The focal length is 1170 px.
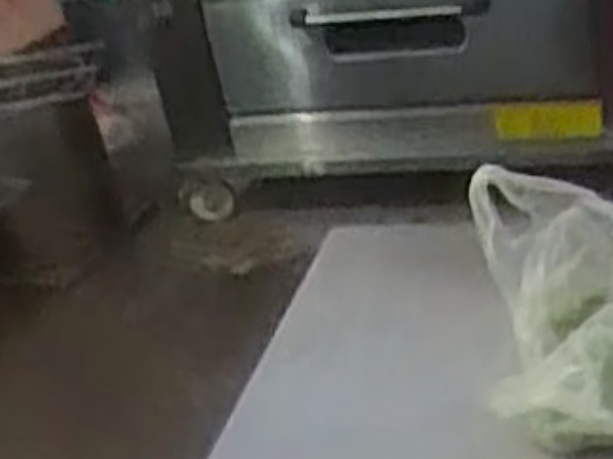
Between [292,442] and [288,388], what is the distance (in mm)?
60

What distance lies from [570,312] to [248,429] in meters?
0.308

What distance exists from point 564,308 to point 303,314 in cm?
23.8

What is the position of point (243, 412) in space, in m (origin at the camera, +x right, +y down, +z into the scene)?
(-0.052, 0.153, 0.974)

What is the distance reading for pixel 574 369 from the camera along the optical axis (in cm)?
89.0

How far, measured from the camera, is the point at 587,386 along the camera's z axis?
2.910 ft

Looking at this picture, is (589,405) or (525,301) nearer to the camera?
(589,405)

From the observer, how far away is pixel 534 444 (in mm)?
922

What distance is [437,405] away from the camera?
37.34 inches

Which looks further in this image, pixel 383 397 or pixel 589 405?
pixel 383 397

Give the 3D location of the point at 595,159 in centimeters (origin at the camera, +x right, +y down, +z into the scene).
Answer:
(66.6, -16.2, 265.7)

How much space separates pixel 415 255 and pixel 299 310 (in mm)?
144

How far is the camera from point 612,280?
1.063 m

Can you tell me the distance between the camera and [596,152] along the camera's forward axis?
265.8 cm

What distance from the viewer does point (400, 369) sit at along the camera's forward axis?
3.268ft

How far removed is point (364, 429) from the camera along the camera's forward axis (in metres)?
0.954

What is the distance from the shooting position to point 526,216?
1052mm

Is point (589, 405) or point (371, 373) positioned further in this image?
point (371, 373)

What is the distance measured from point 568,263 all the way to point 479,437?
0.188 m

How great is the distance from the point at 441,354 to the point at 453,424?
0.084 m

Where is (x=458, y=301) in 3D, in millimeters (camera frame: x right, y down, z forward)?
(135, 64, 1024)
